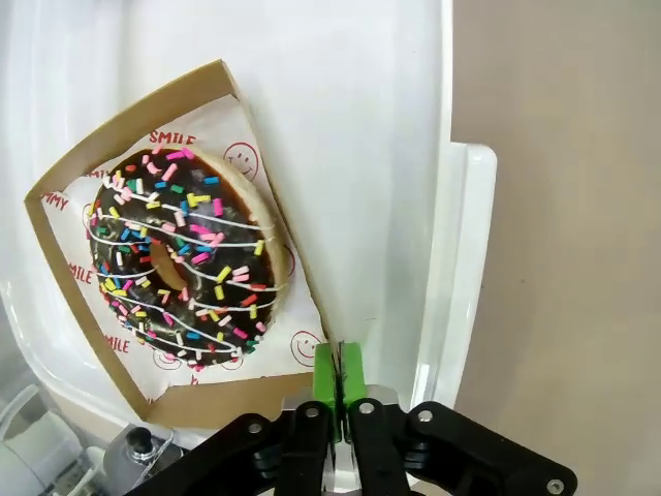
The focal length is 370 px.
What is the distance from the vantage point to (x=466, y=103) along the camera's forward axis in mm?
129

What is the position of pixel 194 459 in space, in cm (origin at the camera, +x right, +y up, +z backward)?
(-3.5, -5.3, -8.2)

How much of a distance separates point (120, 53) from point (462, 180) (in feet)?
0.543

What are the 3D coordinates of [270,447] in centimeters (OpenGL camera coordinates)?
(-1.6, -5.2, -9.0)

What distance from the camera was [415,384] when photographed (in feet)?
0.487

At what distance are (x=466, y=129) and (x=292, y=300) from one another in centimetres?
10.1

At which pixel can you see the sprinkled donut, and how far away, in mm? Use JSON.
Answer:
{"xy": [187, 259], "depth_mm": 126}

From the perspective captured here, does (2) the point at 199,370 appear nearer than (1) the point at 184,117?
No

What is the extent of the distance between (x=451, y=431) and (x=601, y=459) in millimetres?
180

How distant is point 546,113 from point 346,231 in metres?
0.094

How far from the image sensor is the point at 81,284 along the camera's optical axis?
0.572ft

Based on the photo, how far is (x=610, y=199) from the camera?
12.6cm

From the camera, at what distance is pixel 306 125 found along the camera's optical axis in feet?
0.449

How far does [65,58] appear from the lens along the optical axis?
0.497 feet

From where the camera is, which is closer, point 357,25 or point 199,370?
point 357,25

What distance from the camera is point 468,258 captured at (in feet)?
0.409

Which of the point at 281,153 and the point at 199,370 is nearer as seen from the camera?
the point at 281,153

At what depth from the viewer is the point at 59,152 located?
17.1 centimetres

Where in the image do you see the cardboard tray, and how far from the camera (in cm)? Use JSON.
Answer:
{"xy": [239, 399], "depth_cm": 16.8}
